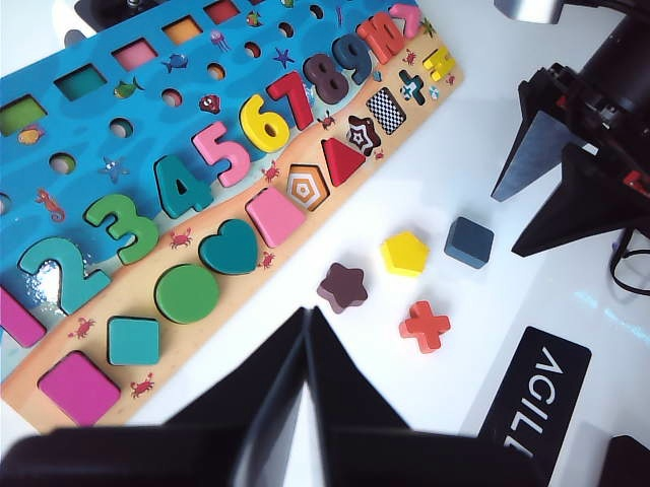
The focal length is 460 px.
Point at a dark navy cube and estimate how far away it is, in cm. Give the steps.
Location: (468, 244)
Edges: (449, 232), (489, 253)
Size in the image = √((489 - 449)² + (253 - 232)²) = 45 px
True size ≈ 3.6 cm
Depth = focal length · true size / size in the image = 460 · 3.6 / 45 = 36.8 cm
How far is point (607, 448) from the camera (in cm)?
37.1
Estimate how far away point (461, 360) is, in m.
0.325
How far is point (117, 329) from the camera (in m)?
0.256
